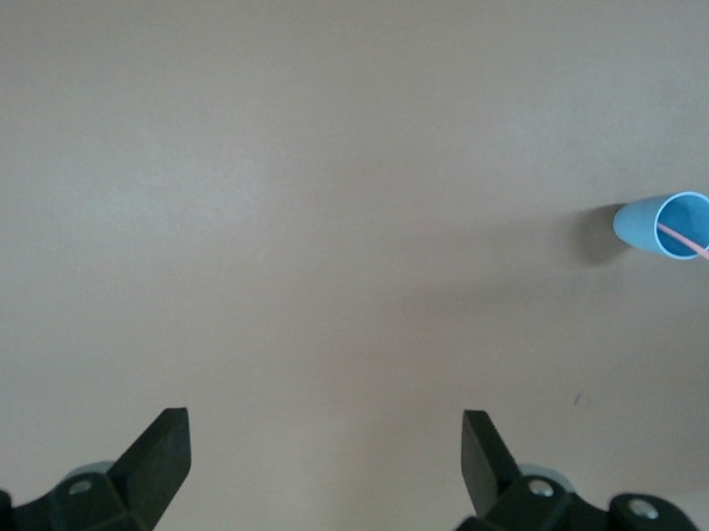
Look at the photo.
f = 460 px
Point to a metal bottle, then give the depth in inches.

I can't see the metal bottle here.

Depth estimate for the blue cup, please. Use inches.

Approx. 22.0 inches.

Where along the depth axis is pixel (205, 377), counting from the camera, in inches?

Approx. 25.1 inches.

